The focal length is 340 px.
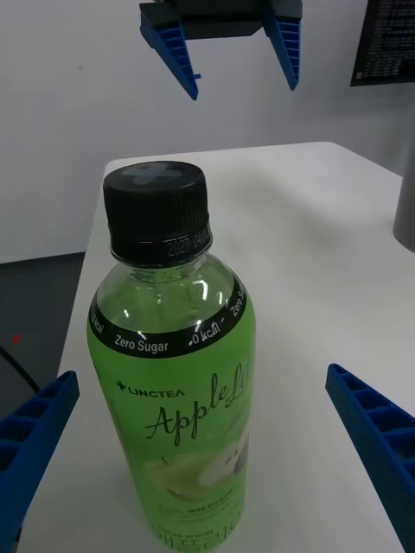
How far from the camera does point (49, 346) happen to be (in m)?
1.401

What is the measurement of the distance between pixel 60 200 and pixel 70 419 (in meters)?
1.663

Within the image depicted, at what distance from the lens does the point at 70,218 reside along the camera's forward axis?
70.06 inches

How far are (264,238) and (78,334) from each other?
286mm

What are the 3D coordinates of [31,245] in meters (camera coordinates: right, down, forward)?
(-0.930, -0.181, 1.824)

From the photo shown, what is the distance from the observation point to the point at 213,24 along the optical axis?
369 millimetres

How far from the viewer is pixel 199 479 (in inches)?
5.53

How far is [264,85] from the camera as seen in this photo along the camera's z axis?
158.7 cm

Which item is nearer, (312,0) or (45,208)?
(312,0)

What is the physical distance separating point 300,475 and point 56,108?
1.687 m

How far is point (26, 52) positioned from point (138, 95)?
458 millimetres

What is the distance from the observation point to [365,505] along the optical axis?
0.677 ft

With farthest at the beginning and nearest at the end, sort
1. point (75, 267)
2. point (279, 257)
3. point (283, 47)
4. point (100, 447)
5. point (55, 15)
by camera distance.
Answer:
1. point (75, 267)
2. point (55, 15)
3. point (279, 257)
4. point (283, 47)
5. point (100, 447)

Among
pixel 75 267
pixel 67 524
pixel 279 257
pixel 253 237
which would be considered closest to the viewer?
pixel 67 524

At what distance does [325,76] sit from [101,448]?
1.872 m

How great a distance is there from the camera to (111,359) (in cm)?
10.6

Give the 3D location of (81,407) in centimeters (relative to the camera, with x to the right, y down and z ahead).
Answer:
(-9.6, 10.1, 26.7)

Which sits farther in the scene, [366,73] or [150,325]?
[366,73]

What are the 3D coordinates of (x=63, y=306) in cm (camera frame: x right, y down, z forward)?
(-66.5, 12.8, 160.7)

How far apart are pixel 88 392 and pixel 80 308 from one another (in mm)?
114

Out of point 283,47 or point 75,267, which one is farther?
point 75,267

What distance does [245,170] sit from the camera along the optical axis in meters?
0.744

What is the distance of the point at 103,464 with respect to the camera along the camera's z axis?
0.229 m
